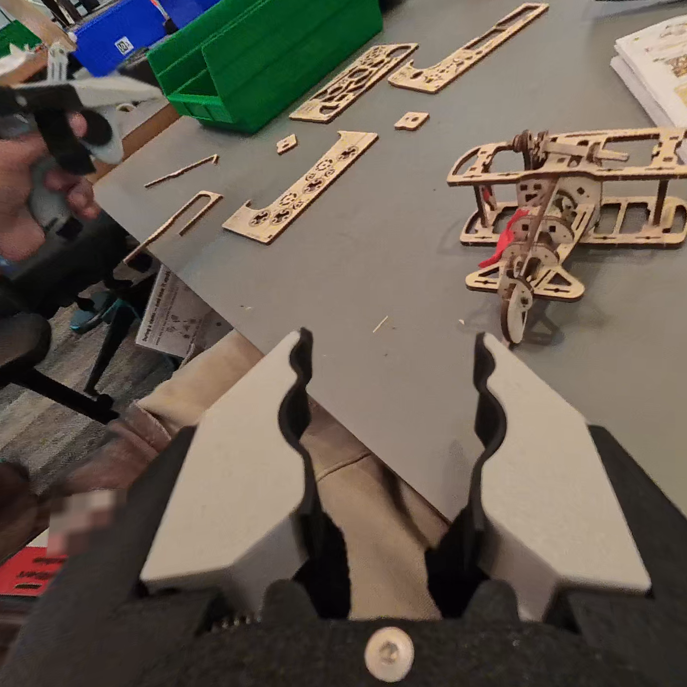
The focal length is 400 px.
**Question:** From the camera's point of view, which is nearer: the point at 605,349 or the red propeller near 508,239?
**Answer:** the point at 605,349

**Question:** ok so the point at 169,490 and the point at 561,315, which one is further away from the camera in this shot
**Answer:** the point at 561,315

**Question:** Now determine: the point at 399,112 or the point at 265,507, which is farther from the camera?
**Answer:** the point at 399,112

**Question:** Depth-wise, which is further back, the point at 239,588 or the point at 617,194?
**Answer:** the point at 617,194

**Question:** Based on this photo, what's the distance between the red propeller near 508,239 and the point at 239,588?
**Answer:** 20.9 cm

